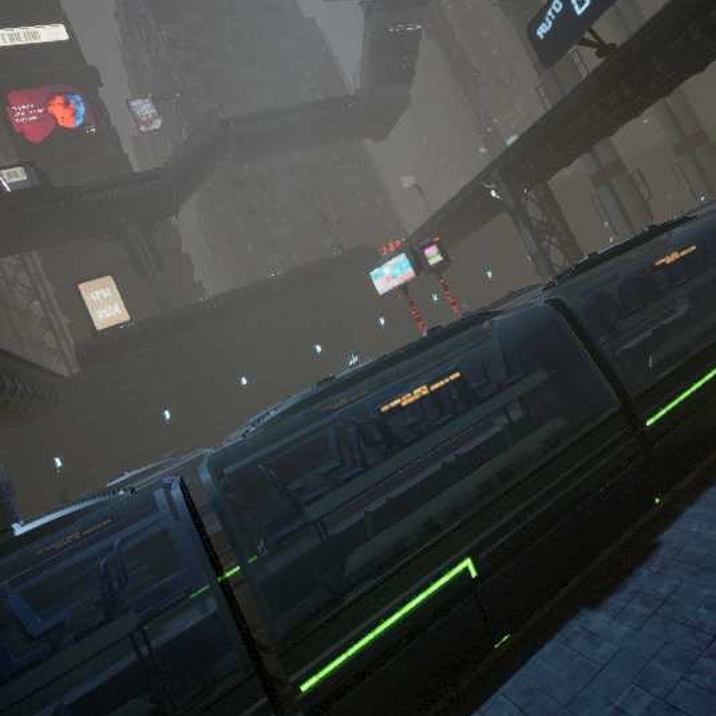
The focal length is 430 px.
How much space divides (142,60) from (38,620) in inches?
2666

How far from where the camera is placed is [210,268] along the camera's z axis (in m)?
62.7

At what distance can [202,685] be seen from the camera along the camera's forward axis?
747 centimetres

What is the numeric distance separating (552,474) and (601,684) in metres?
3.16

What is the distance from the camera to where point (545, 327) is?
9895 mm

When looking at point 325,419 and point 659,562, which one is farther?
point 325,419

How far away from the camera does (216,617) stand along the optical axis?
820cm

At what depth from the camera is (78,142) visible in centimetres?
3962

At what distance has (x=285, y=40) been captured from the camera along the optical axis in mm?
47764

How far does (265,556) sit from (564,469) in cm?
1153

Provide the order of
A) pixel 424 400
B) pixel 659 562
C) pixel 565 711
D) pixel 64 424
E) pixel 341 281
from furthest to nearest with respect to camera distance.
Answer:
pixel 341 281 → pixel 64 424 → pixel 424 400 → pixel 659 562 → pixel 565 711

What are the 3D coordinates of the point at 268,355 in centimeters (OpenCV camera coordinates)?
(-666, -25, 3135)

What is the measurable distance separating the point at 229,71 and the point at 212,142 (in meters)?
19.6

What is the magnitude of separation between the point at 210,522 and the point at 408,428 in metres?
21.6

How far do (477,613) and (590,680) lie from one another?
170 cm

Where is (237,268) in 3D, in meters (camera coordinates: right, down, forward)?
(-13.48, -10.06, 46.81)

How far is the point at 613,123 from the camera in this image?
19624 millimetres

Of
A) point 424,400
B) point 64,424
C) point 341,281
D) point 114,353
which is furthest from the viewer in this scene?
point 341,281

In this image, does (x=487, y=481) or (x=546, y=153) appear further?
(x=546, y=153)

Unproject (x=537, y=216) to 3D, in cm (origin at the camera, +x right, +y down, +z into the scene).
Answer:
(1804, -1442, 4340)

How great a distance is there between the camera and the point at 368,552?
7.05m

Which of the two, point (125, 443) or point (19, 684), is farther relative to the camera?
point (125, 443)

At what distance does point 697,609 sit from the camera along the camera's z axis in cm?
664
